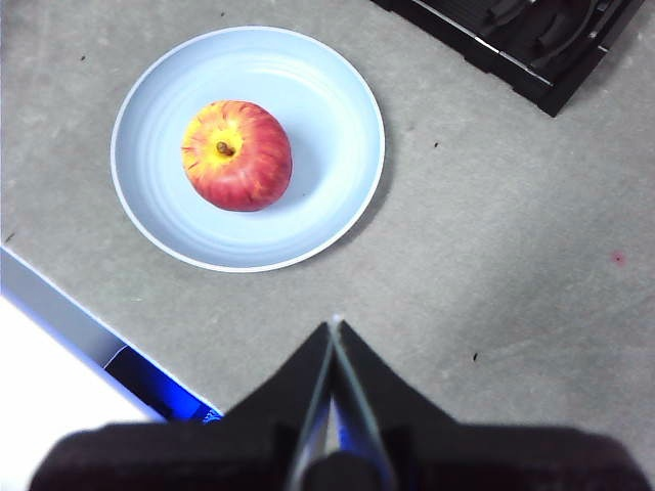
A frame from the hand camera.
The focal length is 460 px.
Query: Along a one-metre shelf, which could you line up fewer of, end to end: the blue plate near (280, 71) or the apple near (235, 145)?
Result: the blue plate
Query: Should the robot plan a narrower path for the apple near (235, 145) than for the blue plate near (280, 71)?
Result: yes
